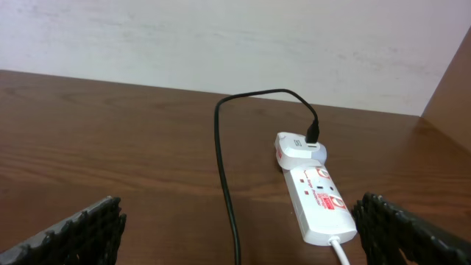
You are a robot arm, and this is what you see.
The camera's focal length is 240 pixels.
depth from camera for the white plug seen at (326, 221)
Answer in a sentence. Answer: The distance from the camera to the white plug seen at (326, 221) is 271 millimeters.
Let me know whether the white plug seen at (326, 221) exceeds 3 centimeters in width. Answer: yes
